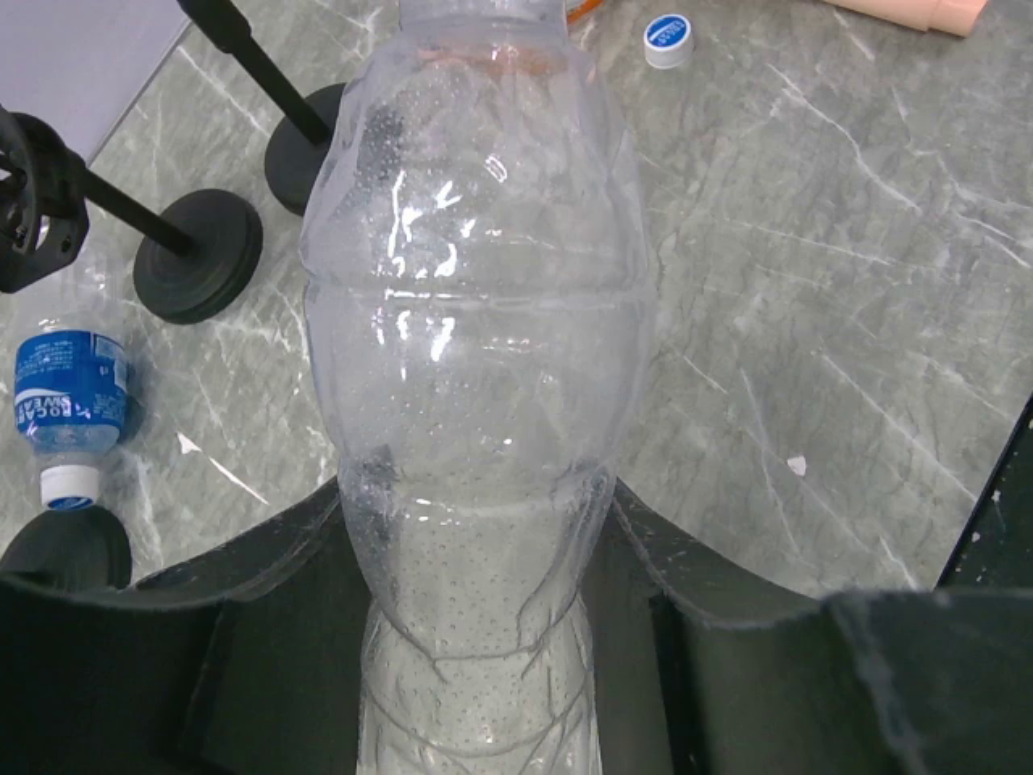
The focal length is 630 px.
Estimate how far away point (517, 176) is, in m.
0.08
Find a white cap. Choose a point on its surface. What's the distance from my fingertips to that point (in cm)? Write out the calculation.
Where the fingertips would meet: at (489, 466), depth ≈ 14.9 cm
White cap: at (669, 41), depth ≈ 39.3 cm
Forward = object depth - fingertip depth = 39.3 - 14.9 = 24.4 cm
Right of the fingertips ≈ 10.3 cm
Down from the fingertips ≈ -23.7 cm
Distance = √(forward² + right² + down²) = √(24.4² + 10.3² + (-23.7)²) = 35.5 cm
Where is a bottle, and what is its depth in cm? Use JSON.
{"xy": [481, 294], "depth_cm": 7.7}
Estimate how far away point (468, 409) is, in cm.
7.9
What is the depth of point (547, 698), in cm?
9.7
